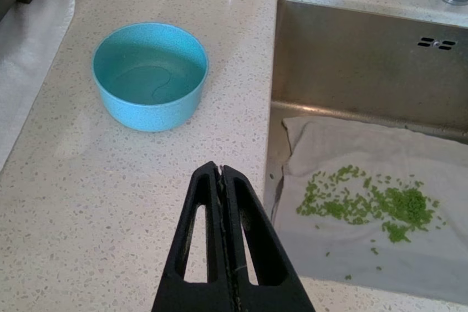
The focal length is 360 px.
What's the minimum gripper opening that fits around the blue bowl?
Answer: 4.4 inches
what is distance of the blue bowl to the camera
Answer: 15.6 inches
